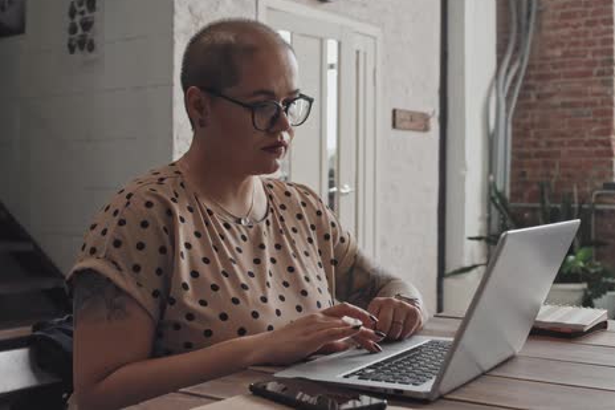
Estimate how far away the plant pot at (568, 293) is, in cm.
535.2
